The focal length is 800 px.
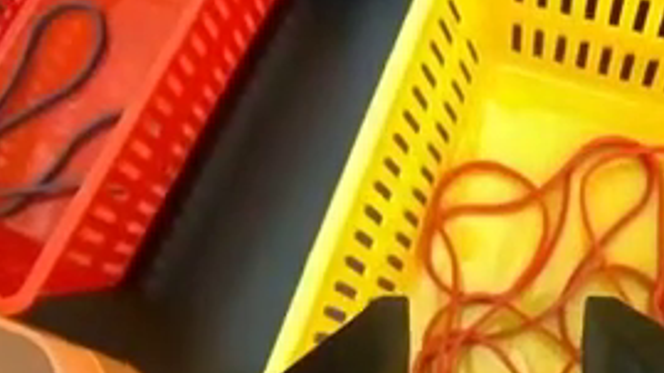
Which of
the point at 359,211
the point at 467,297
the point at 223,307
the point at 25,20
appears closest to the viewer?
the point at 359,211

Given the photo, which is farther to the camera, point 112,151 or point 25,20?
point 25,20

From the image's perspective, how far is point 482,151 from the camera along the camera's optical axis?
249 mm

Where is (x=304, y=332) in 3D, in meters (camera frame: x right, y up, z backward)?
(-0.006, -0.035, -0.197)

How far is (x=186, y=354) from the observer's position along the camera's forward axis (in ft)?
0.855

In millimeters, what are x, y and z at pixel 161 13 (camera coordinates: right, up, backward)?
(-60, 62, -295)

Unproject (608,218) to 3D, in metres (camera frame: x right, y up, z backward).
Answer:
(0.084, -0.010, -0.234)

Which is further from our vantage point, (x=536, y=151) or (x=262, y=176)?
(x=262, y=176)

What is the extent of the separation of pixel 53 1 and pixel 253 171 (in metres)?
0.104

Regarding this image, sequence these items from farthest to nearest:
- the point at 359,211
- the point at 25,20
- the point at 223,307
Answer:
the point at 25,20 → the point at 223,307 → the point at 359,211

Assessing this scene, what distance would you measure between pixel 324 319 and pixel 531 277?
6.8 centimetres

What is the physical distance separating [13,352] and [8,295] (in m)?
0.064

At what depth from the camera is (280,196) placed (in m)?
0.268

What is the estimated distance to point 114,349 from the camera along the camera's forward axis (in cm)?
26.7

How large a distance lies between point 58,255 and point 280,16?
0.117 metres

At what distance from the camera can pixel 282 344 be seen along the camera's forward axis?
194mm

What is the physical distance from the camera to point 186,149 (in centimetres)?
27.0

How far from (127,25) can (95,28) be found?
12 millimetres

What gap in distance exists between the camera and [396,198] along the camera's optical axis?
0.732ft

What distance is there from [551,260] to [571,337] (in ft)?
0.077

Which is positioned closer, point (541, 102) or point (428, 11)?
point (428, 11)

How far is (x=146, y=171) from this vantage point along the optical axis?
0.814 feet

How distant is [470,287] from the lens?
238 mm
